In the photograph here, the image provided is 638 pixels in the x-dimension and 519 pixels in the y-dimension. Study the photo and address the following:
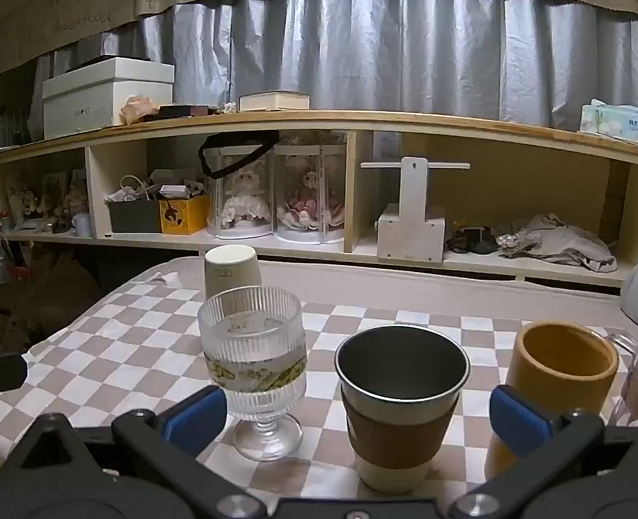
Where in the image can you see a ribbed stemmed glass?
(257, 362)

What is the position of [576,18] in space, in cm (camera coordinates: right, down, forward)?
(66.4, -66.9, 80.0)

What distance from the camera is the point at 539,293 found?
69.0 centimetres

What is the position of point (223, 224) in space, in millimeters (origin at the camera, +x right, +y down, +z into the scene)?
(-230, -85, 970)

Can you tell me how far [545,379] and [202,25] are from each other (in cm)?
128.0

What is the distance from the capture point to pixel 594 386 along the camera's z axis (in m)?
0.187

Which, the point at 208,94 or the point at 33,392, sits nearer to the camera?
the point at 33,392

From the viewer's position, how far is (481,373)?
0.387 meters

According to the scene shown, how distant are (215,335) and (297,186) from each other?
72.5 cm

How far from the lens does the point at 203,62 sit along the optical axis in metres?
1.114

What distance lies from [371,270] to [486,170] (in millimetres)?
419

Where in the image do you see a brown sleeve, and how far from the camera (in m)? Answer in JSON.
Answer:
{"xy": [399, 441], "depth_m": 0.228}

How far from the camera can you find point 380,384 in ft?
0.913

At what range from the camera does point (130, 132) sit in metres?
0.878

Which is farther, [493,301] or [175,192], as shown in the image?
[175,192]

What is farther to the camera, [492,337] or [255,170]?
[255,170]

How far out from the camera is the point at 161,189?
969 mm

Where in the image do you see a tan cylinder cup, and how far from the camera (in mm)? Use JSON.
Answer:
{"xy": [556, 373], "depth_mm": 195}

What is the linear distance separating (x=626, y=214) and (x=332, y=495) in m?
1.008

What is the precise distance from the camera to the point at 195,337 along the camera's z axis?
1.549 feet
